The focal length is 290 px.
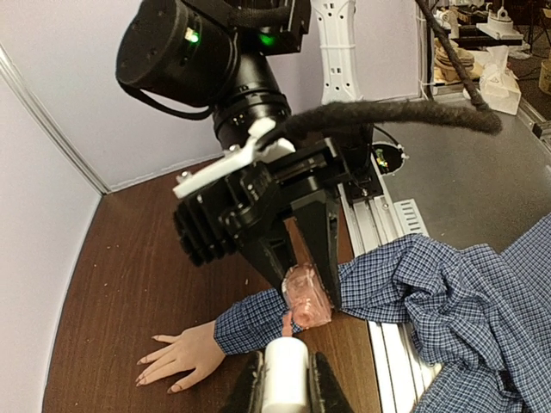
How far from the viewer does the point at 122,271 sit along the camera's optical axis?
576 millimetres

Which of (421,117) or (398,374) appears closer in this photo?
(421,117)

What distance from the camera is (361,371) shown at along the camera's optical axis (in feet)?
1.124

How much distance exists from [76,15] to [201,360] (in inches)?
30.03

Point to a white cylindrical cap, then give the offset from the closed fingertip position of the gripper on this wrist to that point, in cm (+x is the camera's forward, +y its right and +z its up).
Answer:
(285, 368), offset (-1.4, 0.0, 0.7)

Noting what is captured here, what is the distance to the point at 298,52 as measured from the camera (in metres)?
0.208

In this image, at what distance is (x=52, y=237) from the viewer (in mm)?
621

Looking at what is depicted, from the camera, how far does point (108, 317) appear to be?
509 mm

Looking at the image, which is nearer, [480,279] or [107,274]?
[480,279]

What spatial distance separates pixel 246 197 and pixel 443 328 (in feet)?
1.040

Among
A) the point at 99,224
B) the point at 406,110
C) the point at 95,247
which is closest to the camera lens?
the point at 406,110

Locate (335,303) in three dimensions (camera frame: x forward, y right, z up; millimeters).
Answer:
(177, 33, -56)

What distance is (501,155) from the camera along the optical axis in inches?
18.91

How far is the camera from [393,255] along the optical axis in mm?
375

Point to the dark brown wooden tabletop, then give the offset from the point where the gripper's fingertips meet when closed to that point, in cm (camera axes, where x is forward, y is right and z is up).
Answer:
[120, 258], offset (51.1, -38.2, -4.9)

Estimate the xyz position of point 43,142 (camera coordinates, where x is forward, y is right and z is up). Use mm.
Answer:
(625, -695, 211)

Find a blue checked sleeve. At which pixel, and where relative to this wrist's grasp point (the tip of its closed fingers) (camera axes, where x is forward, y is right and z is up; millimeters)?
(258,317), offset (281, -34, -85)

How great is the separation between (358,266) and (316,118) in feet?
1.135

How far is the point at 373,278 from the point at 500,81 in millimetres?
587

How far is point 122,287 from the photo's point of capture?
547 millimetres
